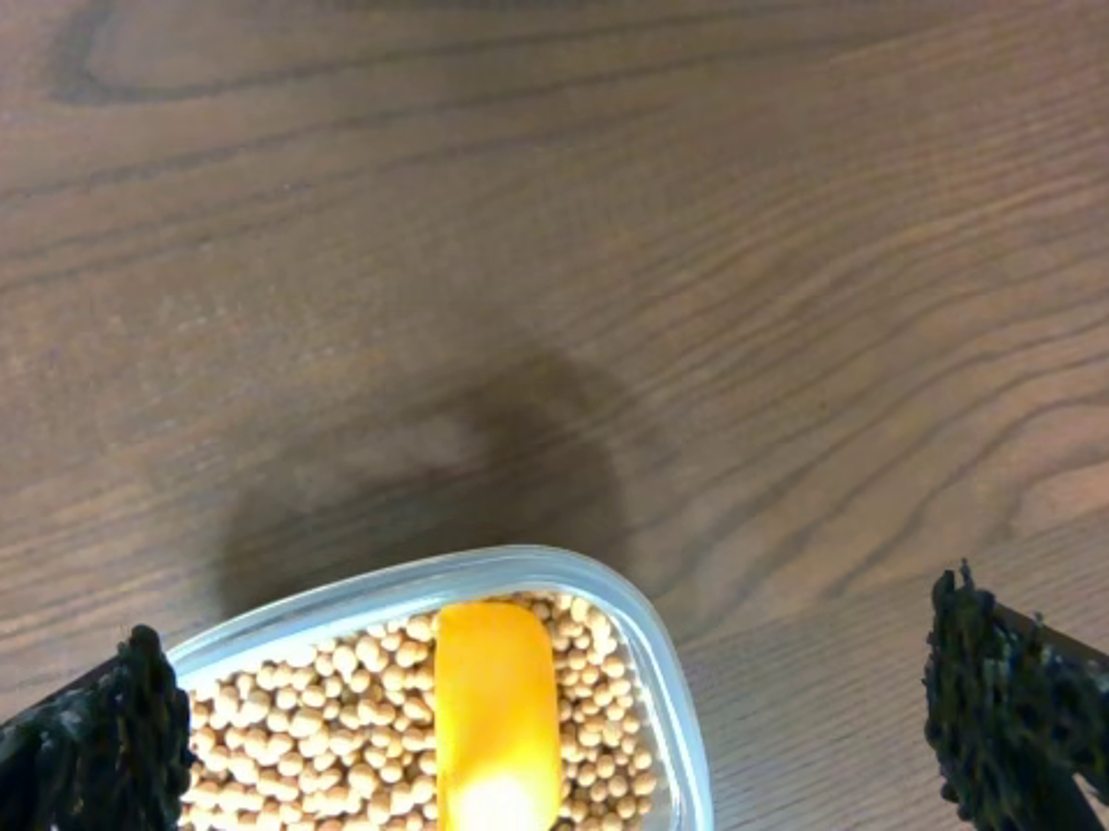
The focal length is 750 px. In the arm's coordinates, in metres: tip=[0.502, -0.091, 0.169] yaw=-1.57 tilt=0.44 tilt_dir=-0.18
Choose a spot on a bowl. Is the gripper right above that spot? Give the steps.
Bowl: at (407, 589)
Spot straight below the gripper: (492, 538)
Offset right in the picture ≈ -0.023 m
Offset up in the picture ≈ -0.014 m
Picture right, in the arm's axes = (cos(yaw), sin(yaw)) = (cos(-1.57), sin(-1.57)) = (0.001, -1.000)
Picture up, in the arm's axes = (-sin(yaw), cos(yaw)) = (1.000, 0.001)
Move = offset right × picture right + offset up × picture up = -0.023 × (0.001, -1.000) + (-0.014) × (1.000, 0.001) = (-0.014, 0.023) m
New position = tip + move = (0.502, -0.091) + (-0.014, 0.023) = (0.488, -0.068) m
Distance to move = √((-0.014)² + 0.023²) = 0.027 m
Lined up (within 0.02 m)? 0.027 ≥ 0.02, so no
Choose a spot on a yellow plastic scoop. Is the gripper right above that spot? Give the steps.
Yellow plastic scoop: at (500, 769)
Spot straight below the gripper: (492, 538)
Offset right in the picture ≈ 0.001 m
Offset up in the picture ≈ -0.053 m
Picture right, in the arm's axes = (cos(yaw), sin(yaw)) = (cos(-1.57), sin(-1.57)) = (0.001, -1.000)
Picture up, in the arm's axes = (-sin(yaw), cos(yaw)) = (1.000, 0.001)
Move = offset right × picture right + offset up × picture up = 0.001 × (0.001, -1.000) + (-0.053) × (1.000, 0.001) = (-0.053, -0.001) m
New position = tip + move = (0.502, -0.091) + (-0.053, -0.001) = (0.449, -0.092) m
Distance to move = √((-0.053)² + (-0.001)²) = 0.053 m
Lined up (within 0.02 m)? 0.053 ≥ 0.02, so no
